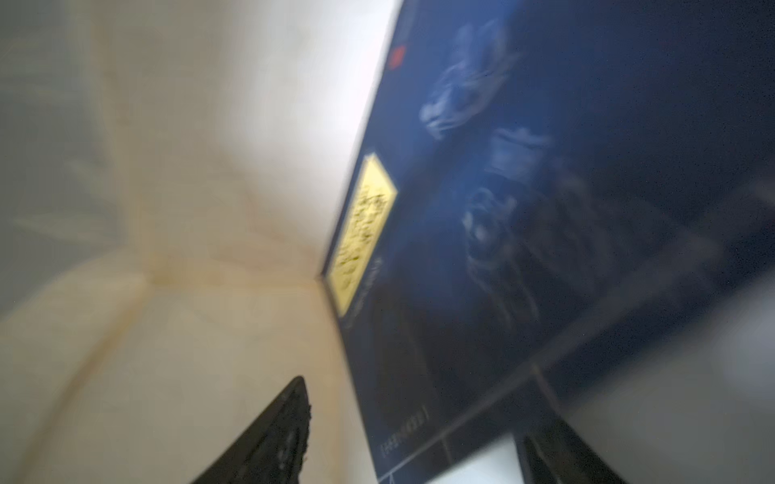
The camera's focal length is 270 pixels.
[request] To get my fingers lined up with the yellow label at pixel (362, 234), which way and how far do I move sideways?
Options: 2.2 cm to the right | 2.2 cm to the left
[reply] 2.2 cm to the left
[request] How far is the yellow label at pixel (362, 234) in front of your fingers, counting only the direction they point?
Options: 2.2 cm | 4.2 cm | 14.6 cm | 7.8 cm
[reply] 7.8 cm
